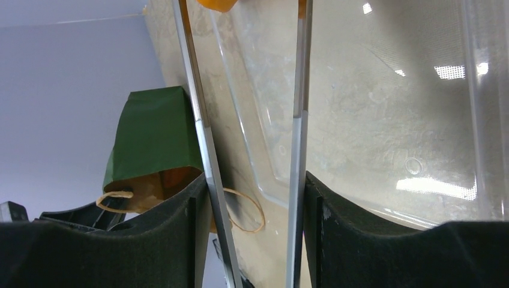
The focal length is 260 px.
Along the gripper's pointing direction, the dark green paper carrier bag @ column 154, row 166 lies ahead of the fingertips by 0.137 m.
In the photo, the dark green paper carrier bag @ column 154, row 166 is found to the left of the gripper.
